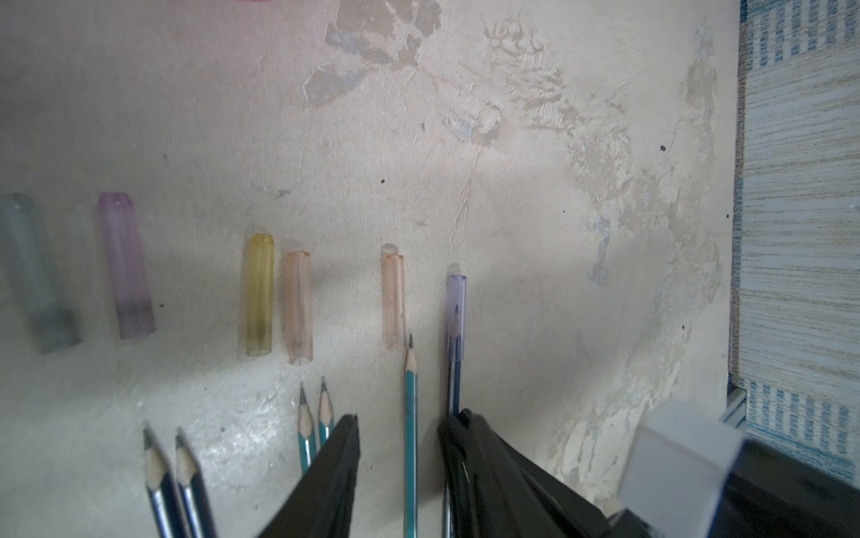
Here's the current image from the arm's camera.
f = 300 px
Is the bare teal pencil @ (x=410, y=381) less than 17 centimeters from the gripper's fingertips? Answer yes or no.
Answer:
Yes
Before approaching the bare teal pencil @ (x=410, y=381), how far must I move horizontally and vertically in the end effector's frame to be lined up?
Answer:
0.3 centimeters to the left, 4.5 centimeters down
